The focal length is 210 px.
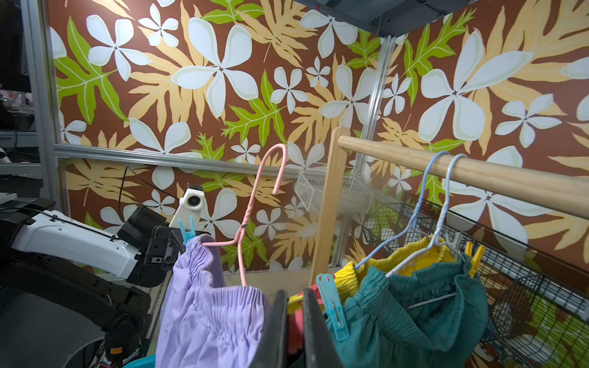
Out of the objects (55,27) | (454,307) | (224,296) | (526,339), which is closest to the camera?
(224,296)

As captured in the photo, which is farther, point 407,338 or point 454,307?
point 454,307

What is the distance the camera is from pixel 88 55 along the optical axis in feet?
1.791

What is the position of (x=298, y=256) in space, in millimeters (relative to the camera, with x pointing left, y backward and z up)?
(-27, -977, -323)

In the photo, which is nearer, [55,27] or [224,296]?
[224,296]

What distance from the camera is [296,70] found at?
73.1 cm

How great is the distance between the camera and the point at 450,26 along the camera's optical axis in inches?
23.07

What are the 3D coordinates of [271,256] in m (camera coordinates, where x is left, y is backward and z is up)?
(0.100, -0.927, -0.306)

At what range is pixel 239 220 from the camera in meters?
0.828

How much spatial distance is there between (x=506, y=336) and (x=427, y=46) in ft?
2.425

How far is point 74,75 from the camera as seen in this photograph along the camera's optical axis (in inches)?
21.60

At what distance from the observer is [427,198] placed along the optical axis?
0.627 m

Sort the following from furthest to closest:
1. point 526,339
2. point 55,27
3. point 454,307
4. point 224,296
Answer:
point 55,27
point 526,339
point 454,307
point 224,296

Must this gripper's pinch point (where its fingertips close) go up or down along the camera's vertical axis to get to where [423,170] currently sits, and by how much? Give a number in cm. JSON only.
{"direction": "up", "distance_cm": 6.7}

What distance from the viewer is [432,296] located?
324mm

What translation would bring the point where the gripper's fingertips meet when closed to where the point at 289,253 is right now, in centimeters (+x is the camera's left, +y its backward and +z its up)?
(1.7, -86.0, -25.1)

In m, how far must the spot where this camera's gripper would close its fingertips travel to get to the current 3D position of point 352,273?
0.183

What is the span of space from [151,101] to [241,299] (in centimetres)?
64.4

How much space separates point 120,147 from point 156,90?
0.196m

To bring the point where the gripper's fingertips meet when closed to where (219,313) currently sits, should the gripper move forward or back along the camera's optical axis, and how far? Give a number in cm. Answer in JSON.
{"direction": "forward", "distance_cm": 13.3}

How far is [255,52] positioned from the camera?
2.203ft

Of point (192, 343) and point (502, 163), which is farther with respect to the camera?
point (502, 163)

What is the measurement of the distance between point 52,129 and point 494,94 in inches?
44.09

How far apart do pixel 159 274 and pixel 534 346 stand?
30.09 inches

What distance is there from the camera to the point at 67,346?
0.499 metres

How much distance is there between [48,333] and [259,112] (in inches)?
31.36

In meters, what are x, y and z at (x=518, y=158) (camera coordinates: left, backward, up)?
(-0.478, -0.438, 0.050)
